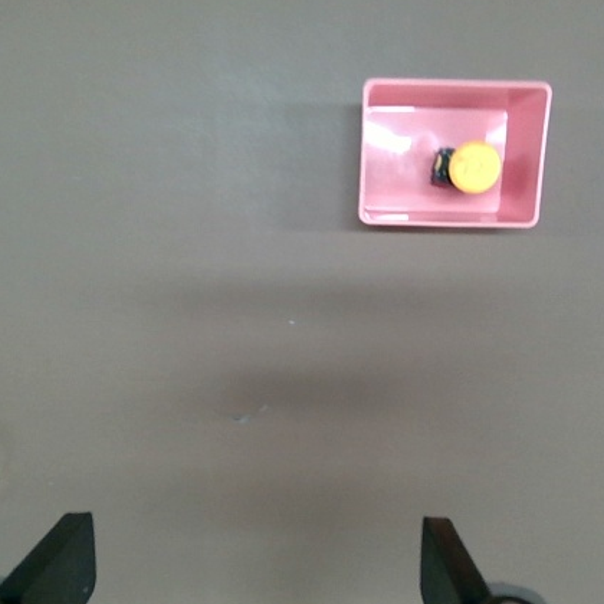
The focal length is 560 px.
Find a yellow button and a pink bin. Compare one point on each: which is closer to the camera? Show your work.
Yellow button: pixel (476, 160), depth ≈ 42.3 cm
Pink bin: pixel (413, 117), depth ≈ 49.2 cm
Compare the depths: 42.3 < 49.2
Closer to the camera: yellow button
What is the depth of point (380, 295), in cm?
53.0
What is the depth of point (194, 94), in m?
0.489
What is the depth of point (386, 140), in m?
0.497
